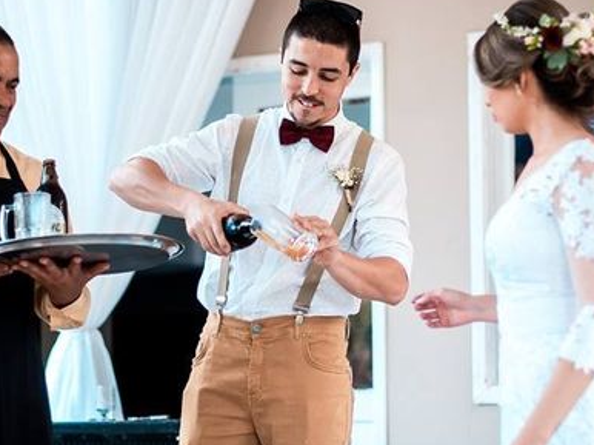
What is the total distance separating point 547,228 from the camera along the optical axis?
77.6 inches

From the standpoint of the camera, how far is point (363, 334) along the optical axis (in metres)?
4.33

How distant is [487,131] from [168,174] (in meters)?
1.60

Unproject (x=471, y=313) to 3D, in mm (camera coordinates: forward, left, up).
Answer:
(2304, -349, -182)

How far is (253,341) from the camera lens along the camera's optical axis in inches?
99.7

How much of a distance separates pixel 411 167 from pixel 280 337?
165cm

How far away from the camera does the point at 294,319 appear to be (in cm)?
254

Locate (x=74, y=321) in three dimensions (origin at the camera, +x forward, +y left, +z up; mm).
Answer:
(2620, 508, -225)

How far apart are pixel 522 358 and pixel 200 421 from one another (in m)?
0.83

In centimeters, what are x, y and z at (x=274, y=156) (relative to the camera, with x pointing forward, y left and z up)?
(270, 5, 15)

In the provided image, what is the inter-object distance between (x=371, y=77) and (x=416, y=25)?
24cm

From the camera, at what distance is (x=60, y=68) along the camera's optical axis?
433 cm

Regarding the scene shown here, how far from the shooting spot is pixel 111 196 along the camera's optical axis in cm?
421

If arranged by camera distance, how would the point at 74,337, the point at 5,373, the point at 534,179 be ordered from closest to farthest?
the point at 534,179 → the point at 5,373 → the point at 74,337

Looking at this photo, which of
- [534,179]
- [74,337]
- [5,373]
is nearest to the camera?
[534,179]

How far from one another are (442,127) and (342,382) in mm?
1672

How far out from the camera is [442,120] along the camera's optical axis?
4.04 m

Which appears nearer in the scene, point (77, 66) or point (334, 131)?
point (334, 131)

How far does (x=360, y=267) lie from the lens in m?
2.43

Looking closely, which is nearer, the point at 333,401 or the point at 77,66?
the point at 333,401

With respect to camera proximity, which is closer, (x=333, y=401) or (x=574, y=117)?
(x=574, y=117)

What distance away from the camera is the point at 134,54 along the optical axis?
4.28 m

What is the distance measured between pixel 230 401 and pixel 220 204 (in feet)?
1.47
